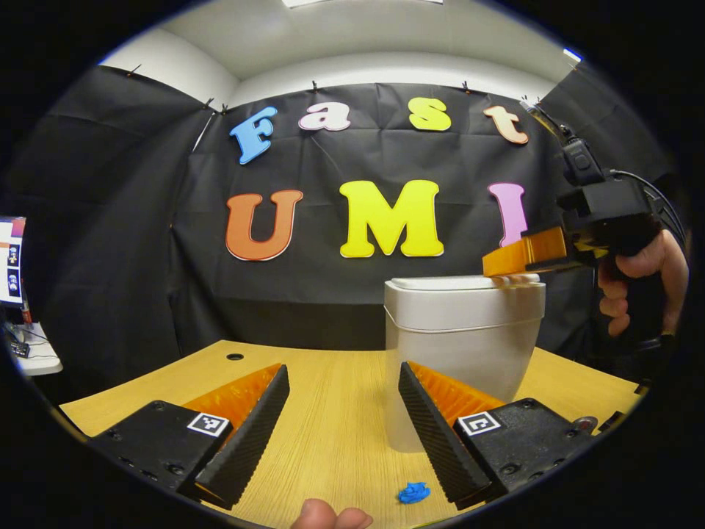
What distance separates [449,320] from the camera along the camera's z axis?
200mm

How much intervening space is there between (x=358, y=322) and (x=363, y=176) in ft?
1.897

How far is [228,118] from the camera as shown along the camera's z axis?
82.3 cm

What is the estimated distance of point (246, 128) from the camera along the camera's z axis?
83.2cm

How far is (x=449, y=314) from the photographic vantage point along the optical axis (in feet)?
0.658

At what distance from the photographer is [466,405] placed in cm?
8.9

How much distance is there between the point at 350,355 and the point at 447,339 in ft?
1.674

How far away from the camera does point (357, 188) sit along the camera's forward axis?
0.787m

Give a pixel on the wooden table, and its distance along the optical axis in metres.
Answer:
(330,433), 0.285 metres

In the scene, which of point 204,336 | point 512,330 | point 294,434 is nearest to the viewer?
point 512,330

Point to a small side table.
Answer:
(32, 356)

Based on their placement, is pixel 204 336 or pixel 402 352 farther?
pixel 204 336

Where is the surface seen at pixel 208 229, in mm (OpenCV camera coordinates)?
(-558, -158, 780)

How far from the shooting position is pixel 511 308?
19.8cm

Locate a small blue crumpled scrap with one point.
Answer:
(412, 492)

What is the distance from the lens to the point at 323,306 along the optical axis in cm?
77.0

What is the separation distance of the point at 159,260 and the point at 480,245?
1.201 meters

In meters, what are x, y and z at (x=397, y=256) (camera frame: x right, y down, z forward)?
(0.153, -0.033, 0.783)

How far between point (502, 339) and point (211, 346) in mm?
757

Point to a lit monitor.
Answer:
(6, 257)

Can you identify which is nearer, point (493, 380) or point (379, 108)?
point (493, 380)

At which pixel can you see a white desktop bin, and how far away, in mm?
(462,338), 200 mm
